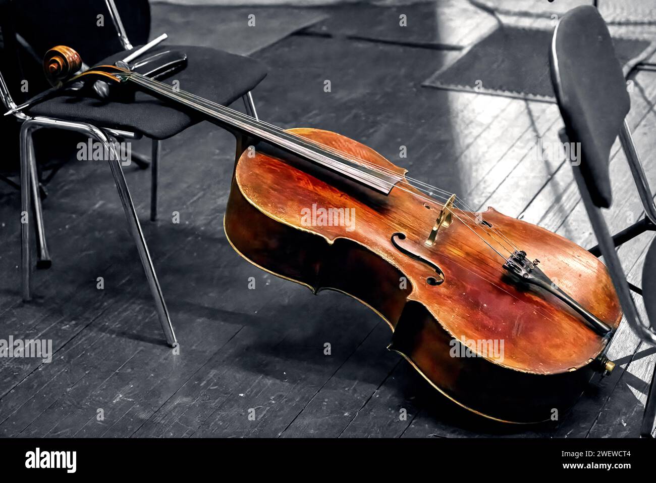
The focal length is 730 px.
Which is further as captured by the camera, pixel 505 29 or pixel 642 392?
pixel 505 29

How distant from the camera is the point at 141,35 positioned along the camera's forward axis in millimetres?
2426

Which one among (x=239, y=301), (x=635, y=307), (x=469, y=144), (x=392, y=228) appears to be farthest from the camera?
(x=469, y=144)

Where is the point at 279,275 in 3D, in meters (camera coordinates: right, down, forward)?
(-0.10, 0.07, 1.57)

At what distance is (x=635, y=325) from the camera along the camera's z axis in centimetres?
128

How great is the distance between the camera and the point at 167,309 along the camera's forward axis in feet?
6.37

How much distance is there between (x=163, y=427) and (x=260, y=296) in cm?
48

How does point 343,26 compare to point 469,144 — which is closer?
point 469,144

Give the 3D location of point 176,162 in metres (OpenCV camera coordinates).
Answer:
(-0.53, -0.27, 2.55)

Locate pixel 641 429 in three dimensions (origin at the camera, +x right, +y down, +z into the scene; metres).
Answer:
(0.64, 0.39, 1.51)

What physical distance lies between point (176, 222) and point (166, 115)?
2.11ft

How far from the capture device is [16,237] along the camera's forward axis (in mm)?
2219

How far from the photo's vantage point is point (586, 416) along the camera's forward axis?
159 cm

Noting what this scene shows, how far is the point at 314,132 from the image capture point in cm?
177

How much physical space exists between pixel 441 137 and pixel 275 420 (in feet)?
4.48

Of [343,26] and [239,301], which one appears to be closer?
[239,301]

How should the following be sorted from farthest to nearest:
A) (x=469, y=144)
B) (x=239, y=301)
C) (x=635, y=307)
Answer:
1. (x=469, y=144)
2. (x=239, y=301)
3. (x=635, y=307)

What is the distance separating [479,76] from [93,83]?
70.5 inches

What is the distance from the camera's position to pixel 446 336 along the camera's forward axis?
139 cm

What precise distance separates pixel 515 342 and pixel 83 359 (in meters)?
1.04

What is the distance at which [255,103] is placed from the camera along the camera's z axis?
2.88 meters

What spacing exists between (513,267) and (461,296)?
0.13 meters

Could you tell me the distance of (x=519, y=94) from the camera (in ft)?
9.41
